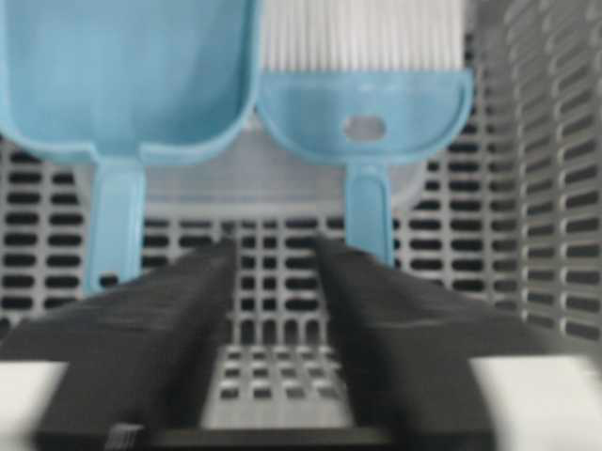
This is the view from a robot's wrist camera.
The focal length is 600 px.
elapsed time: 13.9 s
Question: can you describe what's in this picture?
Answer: a light blue dustpan and a matching brush with pale bristles lie in a grey slotted plastic basket, with blurry dark gripper fingers in the foreground.

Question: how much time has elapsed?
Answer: 13.9 seconds

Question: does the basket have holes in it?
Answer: yes, it has rows of slots all over.

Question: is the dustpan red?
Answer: no, the dustpan is light blue.

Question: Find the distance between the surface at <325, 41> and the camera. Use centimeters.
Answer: 37.2 cm

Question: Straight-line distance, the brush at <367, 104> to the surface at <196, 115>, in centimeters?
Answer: 10.1 cm

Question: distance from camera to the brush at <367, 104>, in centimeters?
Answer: 35.7 cm

